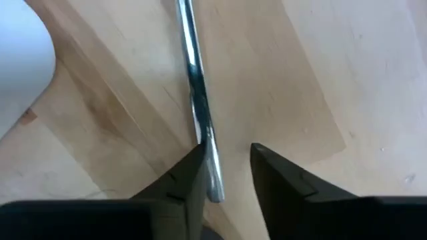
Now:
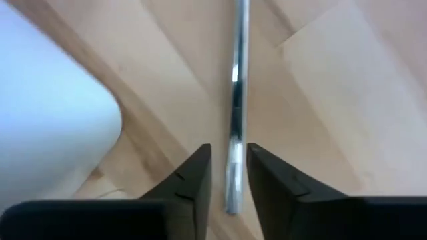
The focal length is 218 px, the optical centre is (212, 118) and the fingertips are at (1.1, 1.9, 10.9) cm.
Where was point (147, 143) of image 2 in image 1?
[92, 79]
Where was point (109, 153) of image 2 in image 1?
[44, 92]
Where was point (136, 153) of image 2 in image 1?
[78, 92]
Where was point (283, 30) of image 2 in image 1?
out of view
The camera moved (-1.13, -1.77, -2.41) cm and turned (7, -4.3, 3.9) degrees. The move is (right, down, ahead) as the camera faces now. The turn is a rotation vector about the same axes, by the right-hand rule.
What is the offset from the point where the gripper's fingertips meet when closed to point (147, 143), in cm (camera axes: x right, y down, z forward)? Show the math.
In image 1: (92, 79)
Lens distortion: small
Without the rotation = (92, 79) rotated by (-7, 4.3, -3.9) degrees = (112, 114)
Disparity in x = 112 - 147 = -35 px
Pixels from centre = 112 - 212 = -100 px
Depth = (focal length * move right - pixels from centre * move ahead) / disparity = (218 * (-1.13) - (-100) * (-2.41)) / (-35) = (-246.34 - 241) / (-35) = -487.34 / (-35) = 13.9 cm
Right of the camera = (x - centre x) * depth / focal length = (147 - 212) * 13.9 / 218 = -4.1 cm
Down from the camera = (y - centre y) * depth / focal length = (143 - 118) * 13.9 / 218 = 1.6 cm
Offset = (right, down, depth) - fingertips = (-4.1, 1.6, 13.9) - (1.1, 1.9, 10.9) = (-5.2, -0.3, 3.0) cm
Between the fingers? no
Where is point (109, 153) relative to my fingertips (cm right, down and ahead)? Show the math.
In image 1: (44, 92)
Lens distortion: small
Without the rotation = (44, 92) rotated by (-7, 4.3, -3.9) degrees = (69, 130)
Disparity in x = 69 - 109 = -40 px
Pixels from centre = 69 - 212 = -143 px
Depth = (focal length * move right - pixels from centre * move ahead) / disparity = (218 * (-1.13) - (-143) * (-2.41)) / (-40) = (-246.34 - 344.63) / (-40) = -590.97 / (-40) = 14.8 cm
Right of the camera = (x - centre x) * depth / focal length = (109 - 212) * 14.8 / 218 = -7.0 cm
Down from the camera = (y - centre y) * depth / focal length = (153 - 118) * 14.8 / 218 = 2.4 cm
Offset = (right, down, depth) - fingertips = (-7.0, 2.4, 14.8) - (1.1, 1.9, 10.9) = (-8.1, 0.5, 3.9) cm
Between the fingers? no
